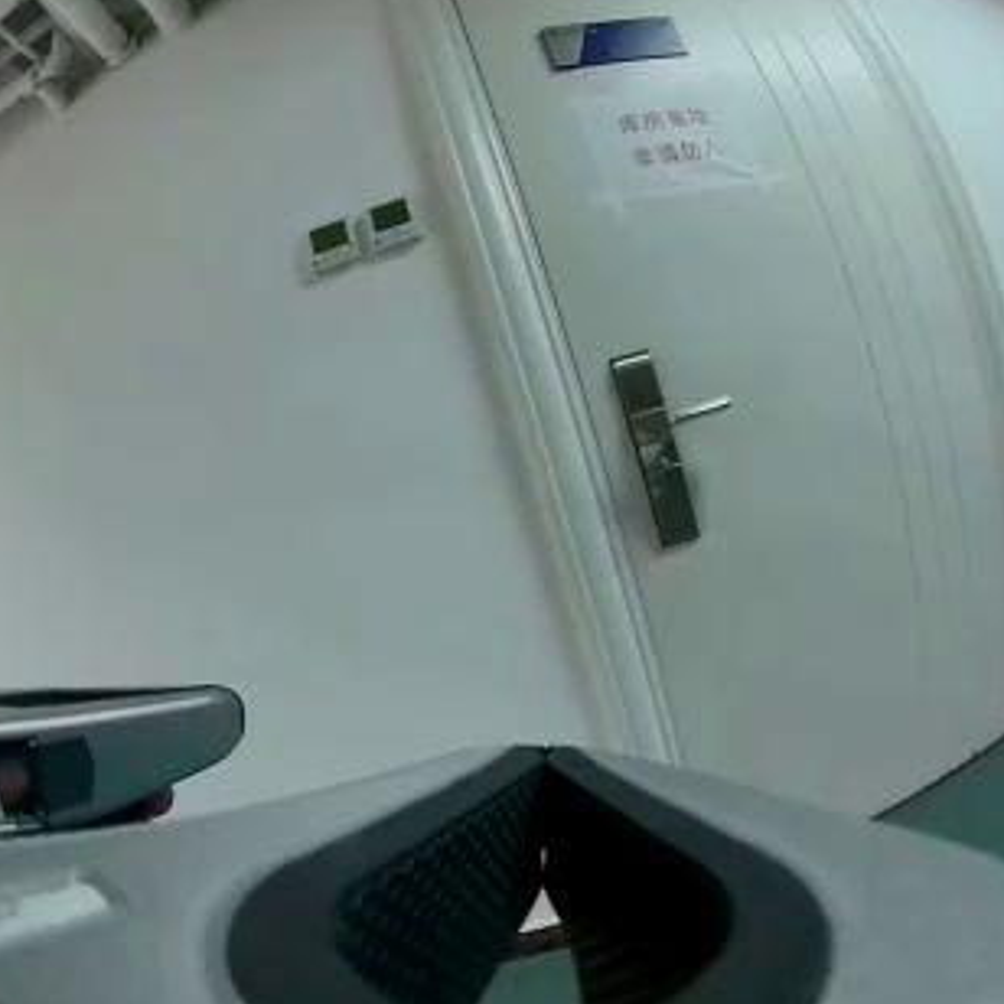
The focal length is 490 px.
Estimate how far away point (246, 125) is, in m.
0.716
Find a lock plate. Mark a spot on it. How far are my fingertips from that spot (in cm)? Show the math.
Where the fingertips would meet: at (516, 730), depth ~ 10.7 cm
Lock plate: at (653, 448), depth ~ 80.0 cm
Ahead = object depth - fingertip depth = 80.0 - 10.7 = 69.3 cm
Right of the fingertips ~ 18.2 cm
Down from the fingertips ~ -13.6 cm
Straight-line distance = sqrt(ahead**2 + right**2 + down**2) = sqrt(69.3**2 + 18.2**2 + (-13.6)**2) = 72.9 cm
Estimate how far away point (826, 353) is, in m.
0.818
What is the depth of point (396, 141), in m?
0.742
